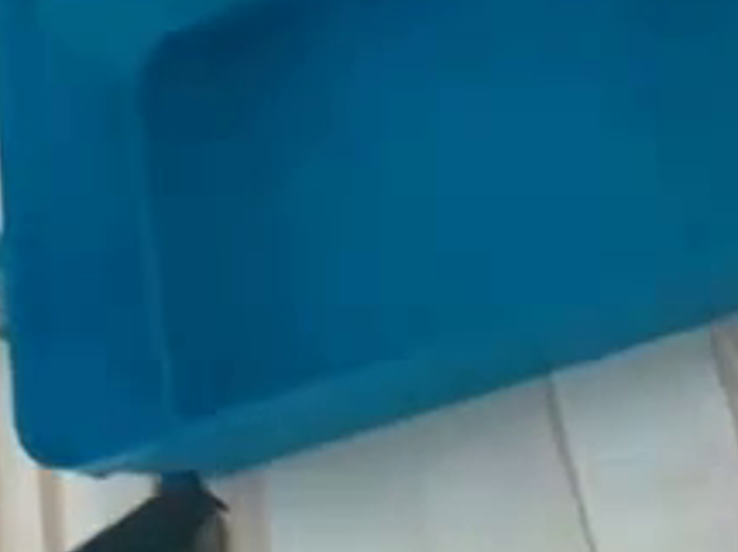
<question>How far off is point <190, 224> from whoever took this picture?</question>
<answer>approximately 0.382 meters</answer>
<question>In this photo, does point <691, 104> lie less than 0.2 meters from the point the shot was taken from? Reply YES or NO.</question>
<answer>NO</answer>
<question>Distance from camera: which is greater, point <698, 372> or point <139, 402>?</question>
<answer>point <139, 402></answer>
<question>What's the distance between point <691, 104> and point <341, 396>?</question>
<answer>approximately 0.137 meters</answer>
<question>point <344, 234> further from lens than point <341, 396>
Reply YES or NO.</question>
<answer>YES</answer>
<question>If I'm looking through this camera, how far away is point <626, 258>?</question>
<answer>approximately 0.317 meters</answer>
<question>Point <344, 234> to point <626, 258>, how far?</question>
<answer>approximately 0.091 meters</answer>
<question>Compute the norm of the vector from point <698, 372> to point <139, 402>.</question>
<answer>approximately 0.169 meters</answer>
